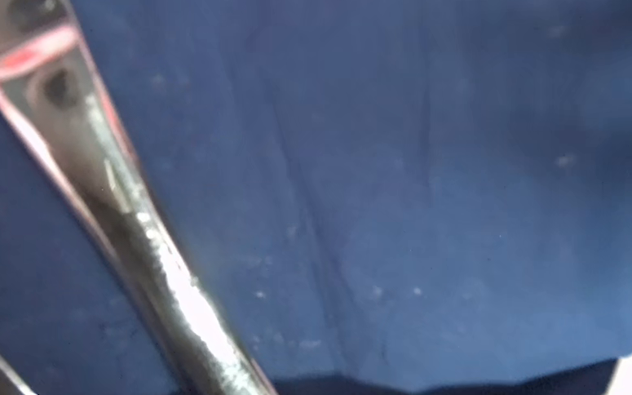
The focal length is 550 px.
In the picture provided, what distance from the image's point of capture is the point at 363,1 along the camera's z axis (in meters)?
0.068

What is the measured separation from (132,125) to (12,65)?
0.045 ft

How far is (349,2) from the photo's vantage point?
0.223 ft

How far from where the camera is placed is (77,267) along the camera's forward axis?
67 millimetres

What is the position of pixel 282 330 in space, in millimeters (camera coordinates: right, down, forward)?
(-6, 19, 83)

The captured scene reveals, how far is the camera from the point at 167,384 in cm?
7.7

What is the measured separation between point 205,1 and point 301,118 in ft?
0.057

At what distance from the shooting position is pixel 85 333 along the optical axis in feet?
0.229

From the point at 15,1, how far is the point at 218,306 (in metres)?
0.043

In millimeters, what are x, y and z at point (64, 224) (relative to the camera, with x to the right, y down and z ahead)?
(-31, 3, 65)

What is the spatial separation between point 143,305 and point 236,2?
38mm

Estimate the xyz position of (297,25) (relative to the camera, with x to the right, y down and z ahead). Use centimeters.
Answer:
(-0.3, -1.9, 6.7)

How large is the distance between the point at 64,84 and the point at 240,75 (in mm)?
20

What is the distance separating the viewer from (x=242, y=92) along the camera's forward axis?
0.068m

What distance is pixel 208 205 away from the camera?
0.072 meters

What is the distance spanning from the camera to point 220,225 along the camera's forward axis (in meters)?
0.074

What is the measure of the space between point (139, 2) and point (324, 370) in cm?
5.7

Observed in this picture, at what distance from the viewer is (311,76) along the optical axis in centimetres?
7.0
